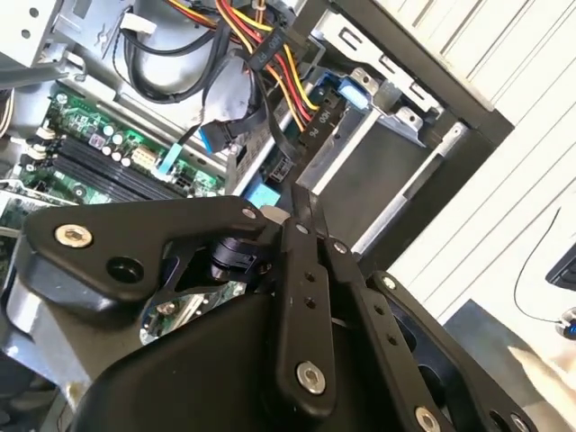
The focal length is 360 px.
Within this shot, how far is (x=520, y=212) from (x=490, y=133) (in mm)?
313

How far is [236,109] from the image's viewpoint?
1.118 ft

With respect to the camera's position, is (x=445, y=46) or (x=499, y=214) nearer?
(x=445, y=46)

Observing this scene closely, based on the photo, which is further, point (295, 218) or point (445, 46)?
point (445, 46)

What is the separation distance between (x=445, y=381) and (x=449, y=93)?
14.9cm

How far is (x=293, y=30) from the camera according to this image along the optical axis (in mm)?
167

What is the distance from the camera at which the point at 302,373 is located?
0.063 m

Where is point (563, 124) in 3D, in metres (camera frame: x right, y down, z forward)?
(0.312, -0.103, 0.397)

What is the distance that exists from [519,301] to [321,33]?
0.685 meters

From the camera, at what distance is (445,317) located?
50.9 cm

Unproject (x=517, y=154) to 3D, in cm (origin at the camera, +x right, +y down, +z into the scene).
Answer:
(26.5, -7.0, 40.5)

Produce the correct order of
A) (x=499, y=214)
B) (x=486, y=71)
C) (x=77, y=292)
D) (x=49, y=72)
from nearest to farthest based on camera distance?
(x=77, y=292), (x=49, y=72), (x=486, y=71), (x=499, y=214)

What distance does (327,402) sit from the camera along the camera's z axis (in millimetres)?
60

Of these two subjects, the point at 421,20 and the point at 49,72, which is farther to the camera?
the point at 421,20

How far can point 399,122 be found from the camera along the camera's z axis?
0.722ft

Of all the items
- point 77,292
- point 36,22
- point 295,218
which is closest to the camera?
point 77,292

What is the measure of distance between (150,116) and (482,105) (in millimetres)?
276

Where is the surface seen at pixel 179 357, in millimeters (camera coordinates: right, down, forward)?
(-19, 25, 62)

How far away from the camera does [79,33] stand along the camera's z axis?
250 mm

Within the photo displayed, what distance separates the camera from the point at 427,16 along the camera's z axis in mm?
329

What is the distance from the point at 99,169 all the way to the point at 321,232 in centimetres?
27.6

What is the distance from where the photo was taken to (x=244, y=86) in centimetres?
33.2
